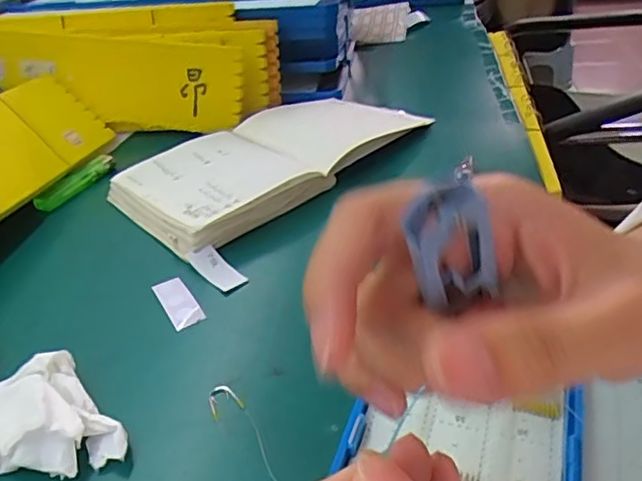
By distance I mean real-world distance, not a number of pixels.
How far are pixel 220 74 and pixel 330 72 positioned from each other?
0.133 metres

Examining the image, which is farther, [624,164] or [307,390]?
[624,164]

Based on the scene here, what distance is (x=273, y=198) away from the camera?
413 millimetres

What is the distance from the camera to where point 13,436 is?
25.6cm

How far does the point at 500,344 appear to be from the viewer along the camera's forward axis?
0.425 ft

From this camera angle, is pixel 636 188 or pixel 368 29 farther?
pixel 636 188

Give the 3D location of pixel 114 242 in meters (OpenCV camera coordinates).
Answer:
(-0.156, 0.002, 0.435)

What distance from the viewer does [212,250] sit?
386 millimetres

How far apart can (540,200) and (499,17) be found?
5.816 feet

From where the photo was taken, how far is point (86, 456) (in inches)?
10.26

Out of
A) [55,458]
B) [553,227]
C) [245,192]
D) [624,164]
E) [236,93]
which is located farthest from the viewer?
[624,164]

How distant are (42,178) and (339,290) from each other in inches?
15.52

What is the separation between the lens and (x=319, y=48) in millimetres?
595

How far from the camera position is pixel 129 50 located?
53.2cm

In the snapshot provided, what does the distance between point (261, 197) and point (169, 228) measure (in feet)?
0.217

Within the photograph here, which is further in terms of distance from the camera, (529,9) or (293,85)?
(529,9)

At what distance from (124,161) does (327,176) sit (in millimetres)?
199

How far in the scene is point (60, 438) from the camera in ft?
0.828

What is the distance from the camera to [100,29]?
1.807 feet

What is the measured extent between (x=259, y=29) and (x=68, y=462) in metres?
0.416

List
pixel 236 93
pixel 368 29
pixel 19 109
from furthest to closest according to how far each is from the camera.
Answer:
pixel 368 29
pixel 236 93
pixel 19 109

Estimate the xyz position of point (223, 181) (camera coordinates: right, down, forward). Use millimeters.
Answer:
(-72, -43, 427)

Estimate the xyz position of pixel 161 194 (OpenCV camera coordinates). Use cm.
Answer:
(-11.6, -3.3, 42.0)
